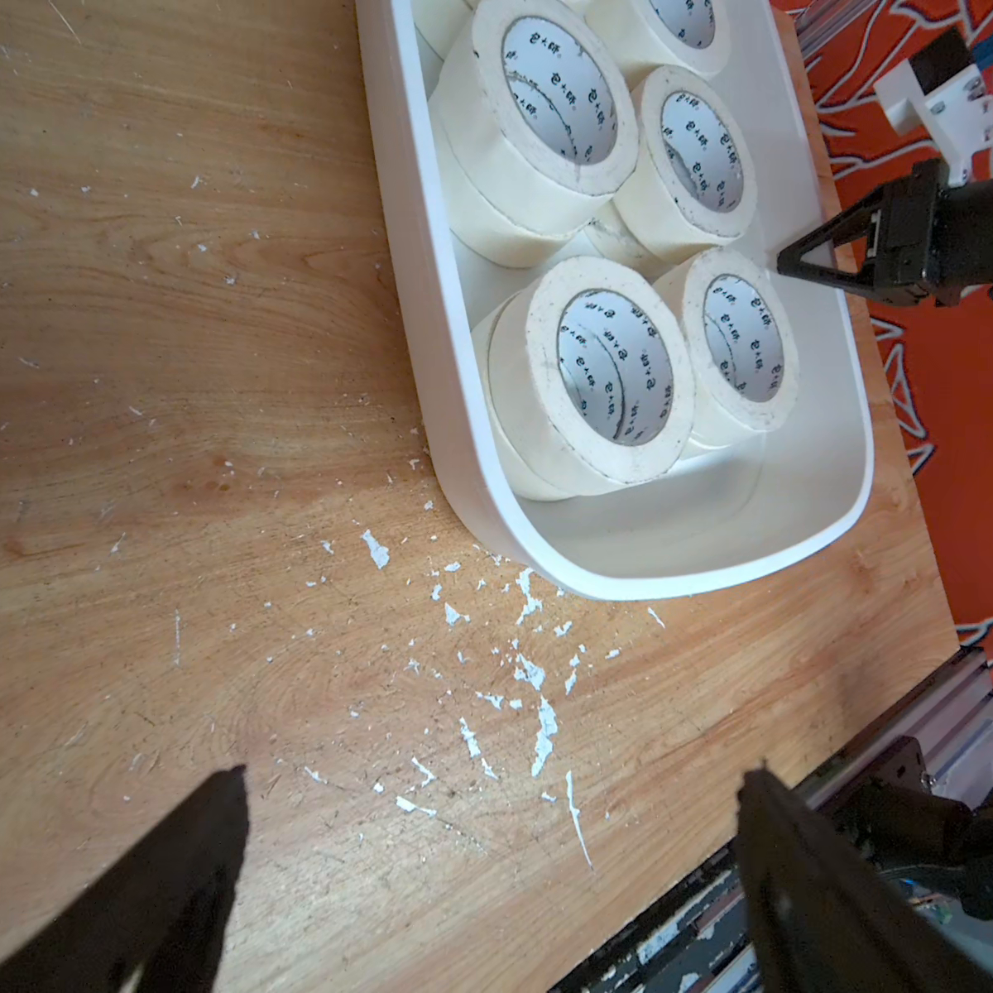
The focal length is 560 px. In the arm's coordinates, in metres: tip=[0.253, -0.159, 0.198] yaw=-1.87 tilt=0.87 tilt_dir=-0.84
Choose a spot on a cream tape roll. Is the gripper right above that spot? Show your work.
Cream tape roll: pixel (561, 101)
Where the gripper would land: (267, 696)
Gap right in the image ≈ 0.119 m
Gap up in the image ≈ 0.303 m
Image right, in the arm's axes = (cos(yaw), sin(yaw)) = (cos(-1.87), sin(-1.87)) = (-0.295, -0.956)
Image up, in the arm's axes = (-sin(yaw), cos(yaw)) = (0.956, -0.295)
Move = gap right × image right + gap up × image up = 0.119 × (-0.295, -0.956) + 0.303 × (0.956, -0.295) = (0.255, -0.203) m
Target = tip + move = (0.253, -0.159) + (0.255, -0.203) = (0.508, -0.362) m
Distance to move = √(0.255² + (-0.203)²) = 0.326 m
Lined up (within 0.02 m)? 0.326 ≥ 0.02, so no
